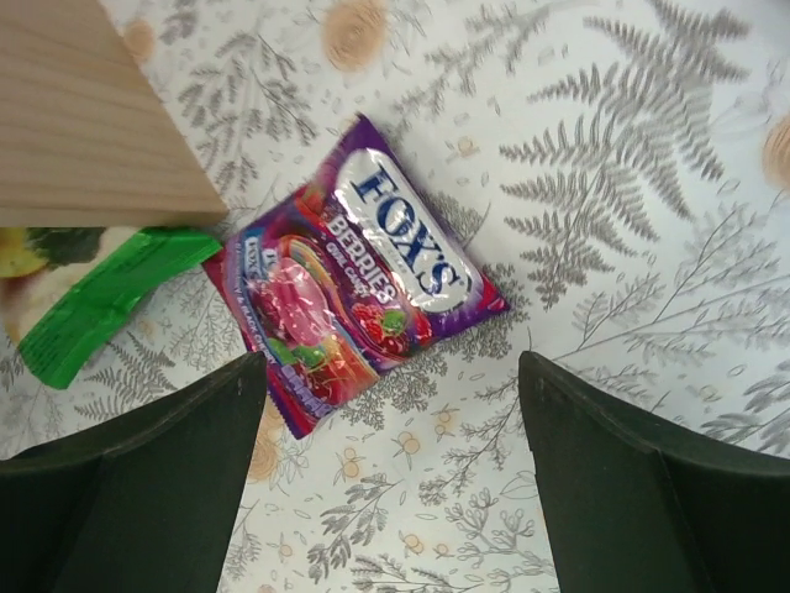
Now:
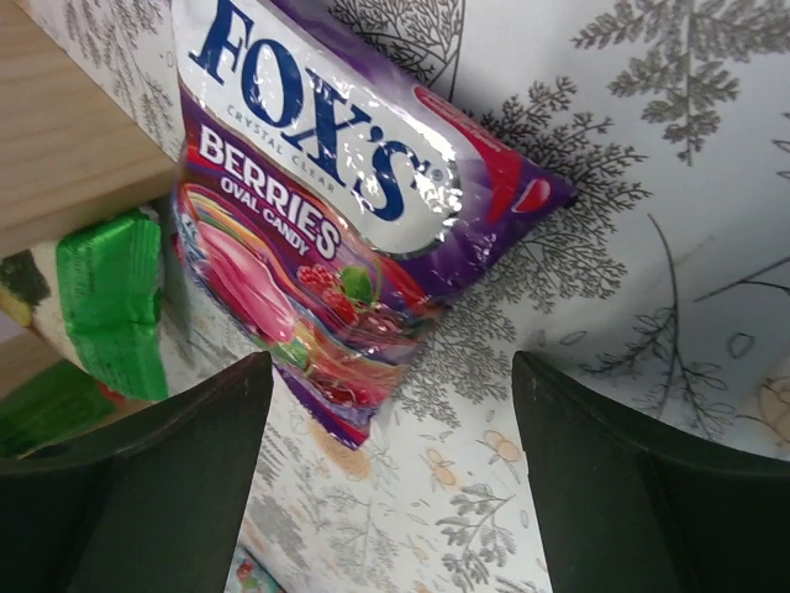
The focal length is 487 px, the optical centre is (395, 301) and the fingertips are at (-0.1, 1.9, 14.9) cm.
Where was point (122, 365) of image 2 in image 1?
[65, 341]
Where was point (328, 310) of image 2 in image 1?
[362, 331]
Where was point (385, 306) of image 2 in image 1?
[405, 335]
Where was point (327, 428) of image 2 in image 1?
[285, 420]
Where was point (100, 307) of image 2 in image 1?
[111, 285]
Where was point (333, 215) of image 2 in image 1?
[397, 283]
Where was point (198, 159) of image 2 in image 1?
[321, 228]
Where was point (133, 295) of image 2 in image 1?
[134, 287]
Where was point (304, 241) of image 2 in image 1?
[367, 291]
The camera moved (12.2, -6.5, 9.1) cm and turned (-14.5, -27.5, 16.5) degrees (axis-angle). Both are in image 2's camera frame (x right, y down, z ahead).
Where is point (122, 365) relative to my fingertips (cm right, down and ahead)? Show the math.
In image 1: (65, 341)
Lens distortion: small
Corrected for the turn = (65, 341) rotated by (14.5, 27.5, -16.5) degrees = (341, 267)
Parallax in x = 341 − 122 = 219 px
Pixels from centre = 341 − 395 = -54 px
Depth = (focal length × move right − pixels from centre × move ahead) / parallax = (487 × 12.2 − (-54) × 9.1) / 219 = (5941.4 − (-491.4)) / 219 = 6432.8 / 219 = 29.4 cm
Right of the camera ≈ -16.7 cm
Down from the camera ≈ 3.9 cm
From the fingertips = (right, down, depth) − fingertips = (-16.7, 3.9, 29.4) − (-0.1, 1.9, 14.9) = (-16.6, 2.0, 14.5) cm
Between the fingers? no
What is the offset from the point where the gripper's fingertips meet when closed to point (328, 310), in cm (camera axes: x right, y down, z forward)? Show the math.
In image 1: (362, 331)
Lens distortion: small
Corrected for the turn = (362, 331) rotated by (14.5, 27.5, -16.5) degrees = (599, 175)
Parallax in x = 599 − 328 = 271 px
Pixels from centre = 599 − 395 = 204 px
Depth = (focal length × move right − pixels from centre × move ahead) / parallax = (487 × 12.2 − 204 × 9.1) / 271 = (5941.4 − 1856.4) / 271 = 4085 / 271 = 15.1 cm
Right of the camera = (x − centre x) × depth / focal length = (328 − 395) × 15.1 / 487 = -2.1 cm
Down from the camera = (y − centre y) × depth / focal length = (310 − 301) × 15.1 / 487 = 0.3 cm
From the fingertips = (right, down, depth) − fingertips = (-2.1, 0.3, 15.1) − (-0.1, 1.9, 14.9) = (-2.0, -1.6, 0.2) cm
Between the fingers? maybe
